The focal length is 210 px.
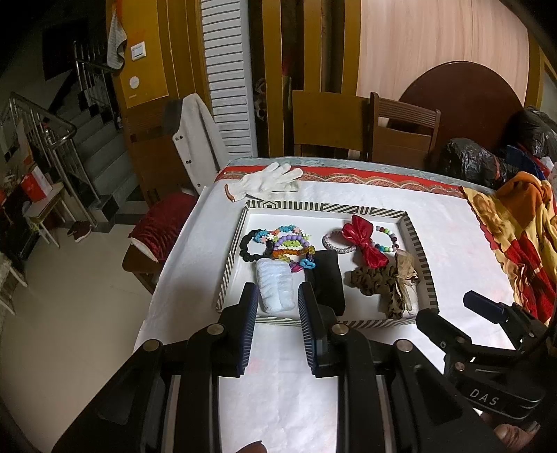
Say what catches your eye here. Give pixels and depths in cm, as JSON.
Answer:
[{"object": "white table", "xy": [285, 383], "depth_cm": 22.9}]

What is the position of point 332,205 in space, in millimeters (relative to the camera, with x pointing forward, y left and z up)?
(403, -103, 54)

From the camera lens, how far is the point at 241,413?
0.652 feet

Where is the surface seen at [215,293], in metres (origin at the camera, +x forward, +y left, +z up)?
(0.322, 0.102, -0.095)

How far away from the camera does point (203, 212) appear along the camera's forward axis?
1.484ft

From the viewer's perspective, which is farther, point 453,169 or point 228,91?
point 228,91

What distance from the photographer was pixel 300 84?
839mm

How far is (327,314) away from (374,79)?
1.20 meters

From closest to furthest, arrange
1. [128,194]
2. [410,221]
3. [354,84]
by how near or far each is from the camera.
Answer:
[410,221] < [354,84] < [128,194]

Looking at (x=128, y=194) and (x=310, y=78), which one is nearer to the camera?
(x=310, y=78)

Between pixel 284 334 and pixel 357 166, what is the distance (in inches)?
19.81

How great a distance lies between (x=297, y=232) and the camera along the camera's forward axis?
39.4 cm

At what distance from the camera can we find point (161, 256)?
772 mm

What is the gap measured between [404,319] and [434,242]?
23.4 cm

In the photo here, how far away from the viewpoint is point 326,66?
2.606ft

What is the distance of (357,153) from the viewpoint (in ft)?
3.31

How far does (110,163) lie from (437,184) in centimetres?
273.9

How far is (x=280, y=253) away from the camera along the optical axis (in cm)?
34.7
